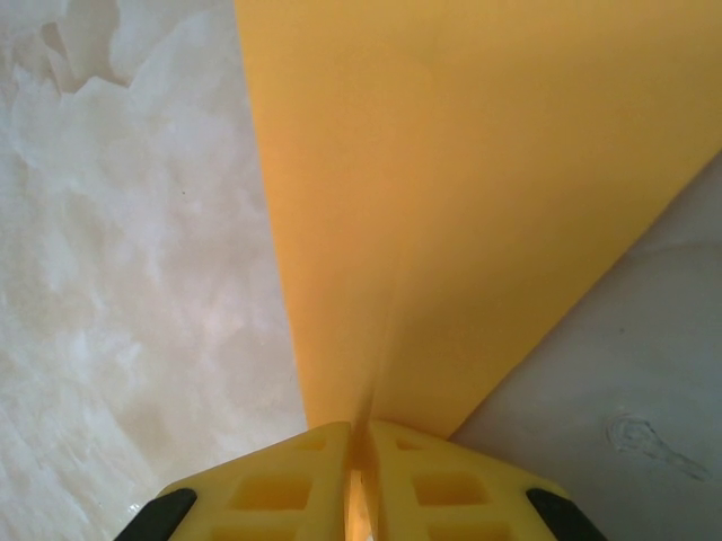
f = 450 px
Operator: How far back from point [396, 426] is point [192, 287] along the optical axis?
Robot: 28 mm
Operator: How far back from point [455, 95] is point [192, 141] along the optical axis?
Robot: 33 mm
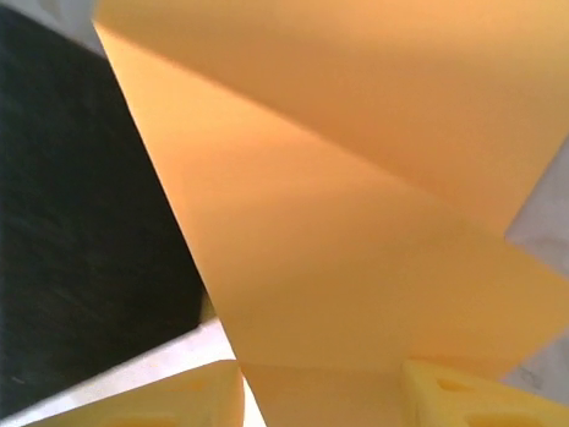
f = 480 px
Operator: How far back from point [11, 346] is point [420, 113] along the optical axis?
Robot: 40 mm
